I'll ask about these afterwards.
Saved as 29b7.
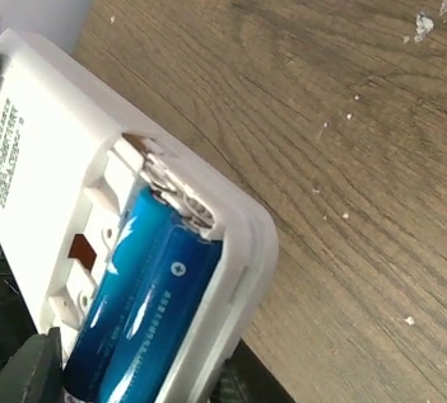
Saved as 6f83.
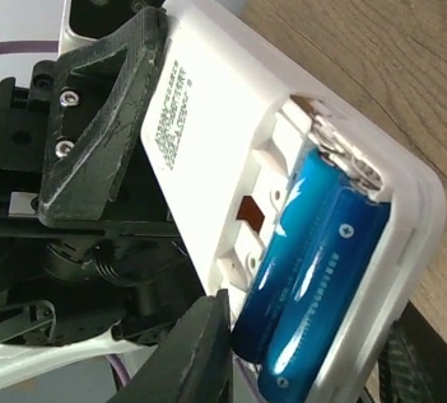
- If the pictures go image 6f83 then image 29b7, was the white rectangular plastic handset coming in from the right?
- yes
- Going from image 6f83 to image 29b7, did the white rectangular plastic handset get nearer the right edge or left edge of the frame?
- left edge
